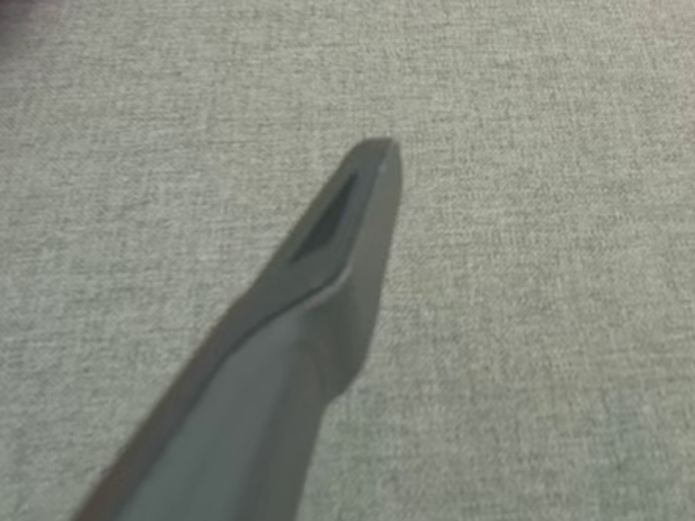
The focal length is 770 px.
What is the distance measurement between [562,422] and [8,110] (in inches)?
5.41

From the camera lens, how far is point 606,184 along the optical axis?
162mm

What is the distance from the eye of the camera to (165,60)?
0.628 ft

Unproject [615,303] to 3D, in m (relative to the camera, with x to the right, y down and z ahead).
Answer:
(0.053, 0.009, 0.150)

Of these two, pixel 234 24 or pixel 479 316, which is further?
pixel 234 24

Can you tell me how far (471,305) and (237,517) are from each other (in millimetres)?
89

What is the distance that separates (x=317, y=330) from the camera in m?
0.084

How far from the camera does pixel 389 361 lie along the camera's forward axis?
150mm

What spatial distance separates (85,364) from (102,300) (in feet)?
0.041

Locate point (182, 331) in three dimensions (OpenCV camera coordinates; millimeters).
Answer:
(-29, 12, 157)

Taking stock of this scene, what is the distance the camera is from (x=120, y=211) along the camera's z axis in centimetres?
17.1

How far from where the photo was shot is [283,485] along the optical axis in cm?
7.9

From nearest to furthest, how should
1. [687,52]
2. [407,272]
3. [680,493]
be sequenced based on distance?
[680,493]
[407,272]
[687,52]

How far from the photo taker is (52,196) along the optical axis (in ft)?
0.570

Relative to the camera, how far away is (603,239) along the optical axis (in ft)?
0.514

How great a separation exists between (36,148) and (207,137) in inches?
1.39

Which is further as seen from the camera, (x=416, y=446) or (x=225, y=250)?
(x=225, y=250)

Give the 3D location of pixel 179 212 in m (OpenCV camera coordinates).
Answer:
(-0.033, -0.010, 0.170)

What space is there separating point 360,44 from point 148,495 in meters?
0.139

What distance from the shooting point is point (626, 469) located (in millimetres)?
138

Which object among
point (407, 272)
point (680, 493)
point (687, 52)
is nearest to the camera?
point (680, 493)

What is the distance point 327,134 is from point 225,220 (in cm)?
2.9

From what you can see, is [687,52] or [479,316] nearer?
[479,316]
